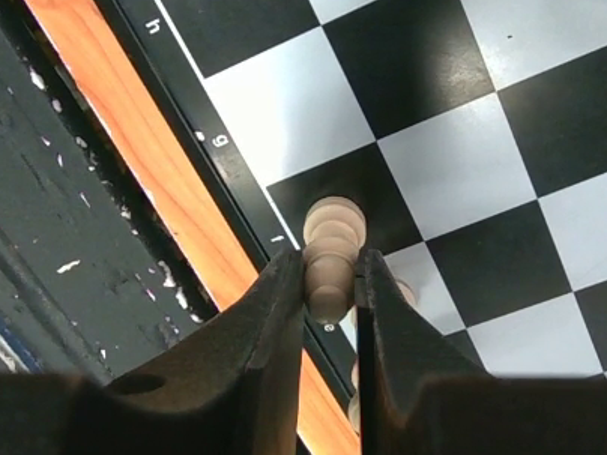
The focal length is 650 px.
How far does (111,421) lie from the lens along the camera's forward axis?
41mm

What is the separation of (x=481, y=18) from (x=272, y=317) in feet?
0.286

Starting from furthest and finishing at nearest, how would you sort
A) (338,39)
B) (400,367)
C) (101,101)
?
(101,101), (338,39), (400,367)

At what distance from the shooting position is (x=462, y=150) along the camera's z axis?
0.520ft

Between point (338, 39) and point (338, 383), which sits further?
point (338, 383)

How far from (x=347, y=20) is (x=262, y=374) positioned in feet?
0.312

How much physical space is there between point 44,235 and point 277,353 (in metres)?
0.137

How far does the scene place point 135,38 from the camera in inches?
6.05

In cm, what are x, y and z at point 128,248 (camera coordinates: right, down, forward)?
(-5.3, 0.6, 20.4)

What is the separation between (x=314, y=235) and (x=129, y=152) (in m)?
0.063

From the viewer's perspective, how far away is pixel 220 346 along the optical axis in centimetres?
9.0

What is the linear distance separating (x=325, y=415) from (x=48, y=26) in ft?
0.489

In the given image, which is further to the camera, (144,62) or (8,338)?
(8,338)

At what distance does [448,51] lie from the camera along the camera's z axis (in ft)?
0.482

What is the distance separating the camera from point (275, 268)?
0.128 metres

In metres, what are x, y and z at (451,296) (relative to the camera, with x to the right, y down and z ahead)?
(0.042, 0.019, 0.180)

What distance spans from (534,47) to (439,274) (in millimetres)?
66

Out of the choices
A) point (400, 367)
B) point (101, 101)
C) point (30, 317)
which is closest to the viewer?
point (400, 367)

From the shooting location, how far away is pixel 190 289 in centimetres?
21.0

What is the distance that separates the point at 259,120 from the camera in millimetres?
161

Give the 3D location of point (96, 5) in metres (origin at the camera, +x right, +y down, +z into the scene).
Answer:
(-0.048, -0.052, 0.153)

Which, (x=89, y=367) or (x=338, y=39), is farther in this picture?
(x=89, y=367)

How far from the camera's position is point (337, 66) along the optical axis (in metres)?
0.152
